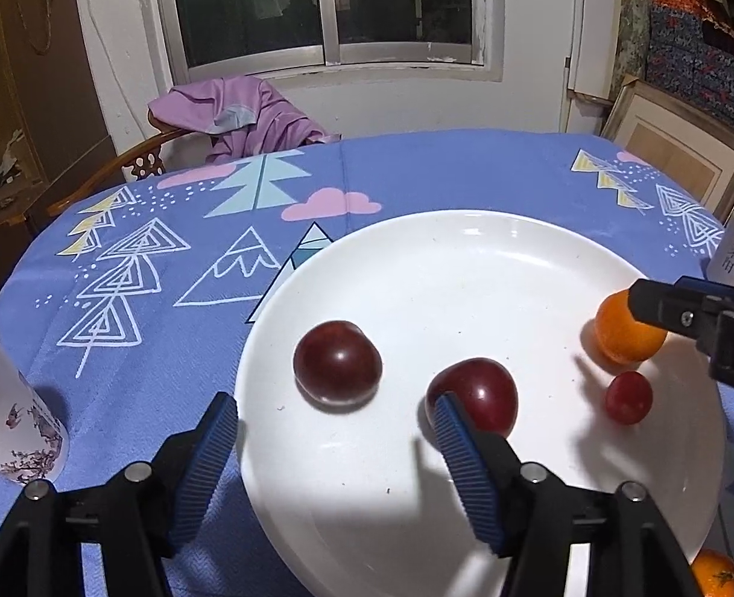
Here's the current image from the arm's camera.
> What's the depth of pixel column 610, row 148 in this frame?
442 mm
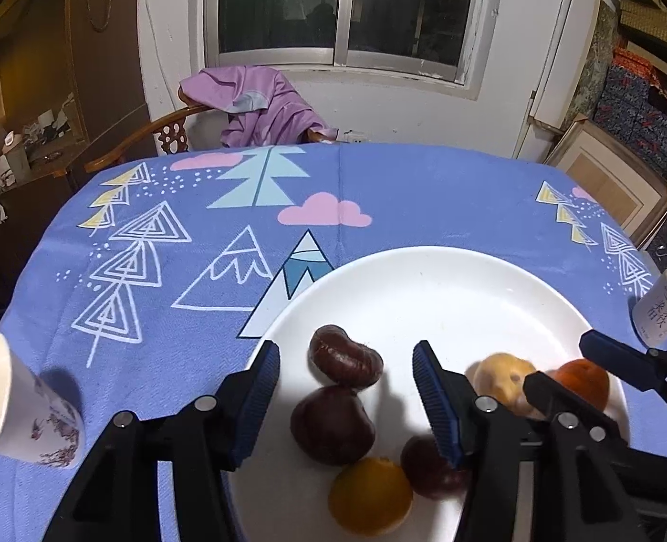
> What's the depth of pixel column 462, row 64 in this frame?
954 mm
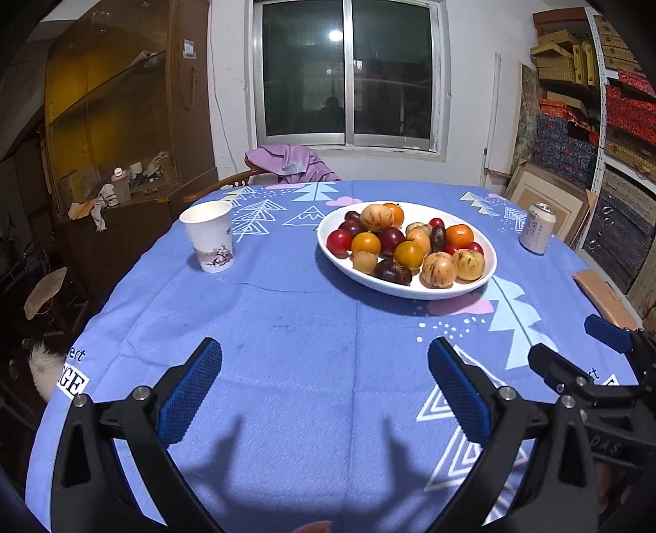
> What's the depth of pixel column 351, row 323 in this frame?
252 mm
